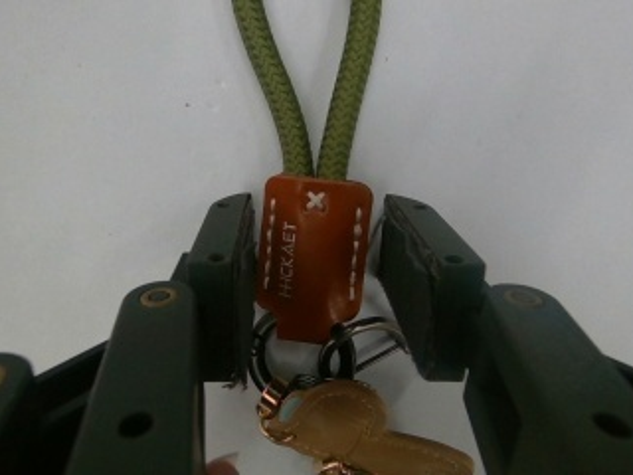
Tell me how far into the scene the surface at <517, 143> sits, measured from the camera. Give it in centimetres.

Roughly 11.3 centimetres.

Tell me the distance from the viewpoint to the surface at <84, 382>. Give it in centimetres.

Roughly 6.5 centimetres.

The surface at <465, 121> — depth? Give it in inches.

Roughly 4.4 inches.

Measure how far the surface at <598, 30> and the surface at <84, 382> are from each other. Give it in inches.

Roughly 5.4 inches.

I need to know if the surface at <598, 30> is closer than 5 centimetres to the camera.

No.

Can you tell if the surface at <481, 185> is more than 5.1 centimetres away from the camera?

Yes.

